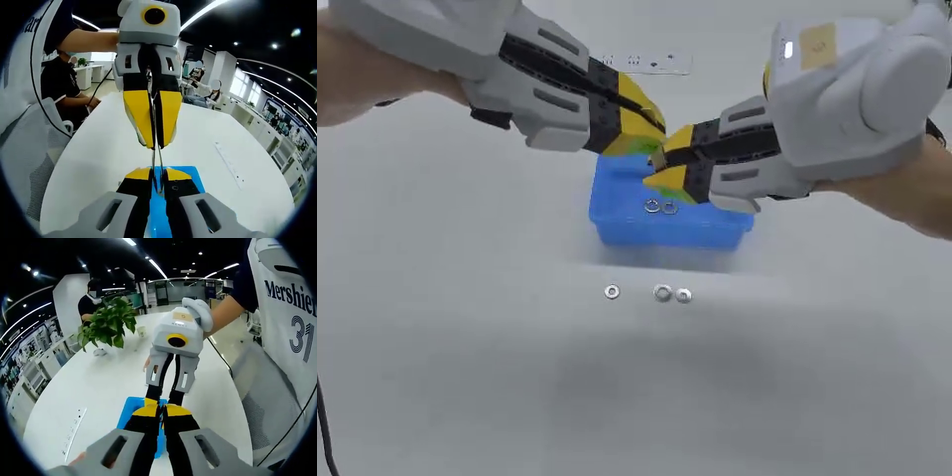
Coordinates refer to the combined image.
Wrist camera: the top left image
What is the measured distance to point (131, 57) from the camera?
0.097 metres

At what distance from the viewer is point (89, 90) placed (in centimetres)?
263.9

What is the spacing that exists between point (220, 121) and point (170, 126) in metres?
0.767

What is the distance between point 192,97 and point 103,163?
7.246 feet

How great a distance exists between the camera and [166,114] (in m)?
0.085

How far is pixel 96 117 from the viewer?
0.393 m

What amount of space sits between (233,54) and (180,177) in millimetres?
4979

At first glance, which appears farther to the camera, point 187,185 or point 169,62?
point 169,62

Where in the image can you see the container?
(157,218)

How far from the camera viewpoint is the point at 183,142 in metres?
0.396

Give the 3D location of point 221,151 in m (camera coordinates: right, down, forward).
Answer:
(0.273, 0.132, 0.390)

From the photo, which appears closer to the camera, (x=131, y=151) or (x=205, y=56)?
(x=131, y=151)

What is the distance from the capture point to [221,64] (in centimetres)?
318.7

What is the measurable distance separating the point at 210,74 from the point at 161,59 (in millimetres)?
5079

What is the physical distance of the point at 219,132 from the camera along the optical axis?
0.538m

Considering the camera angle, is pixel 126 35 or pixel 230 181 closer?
pixel 126 35

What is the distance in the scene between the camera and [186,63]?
5.519 feet

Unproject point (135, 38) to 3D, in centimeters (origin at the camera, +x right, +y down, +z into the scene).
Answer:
(-3.1, -10.4, 9.8)
